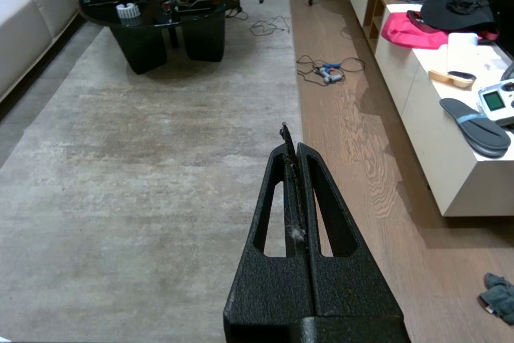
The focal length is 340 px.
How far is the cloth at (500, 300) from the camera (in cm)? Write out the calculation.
Actual size ≈ 11.6 cm
Edge pixels: (491, 313), (513, 285)
Size in the image = √((513 − 491)² + (313 − 285)²) = 36 px
Depth = focal length × actual size / size in the image = 340 × 11.6 / 36 = 109.6 cm
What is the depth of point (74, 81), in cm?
200.5
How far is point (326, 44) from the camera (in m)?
2.266
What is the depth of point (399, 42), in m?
1.453
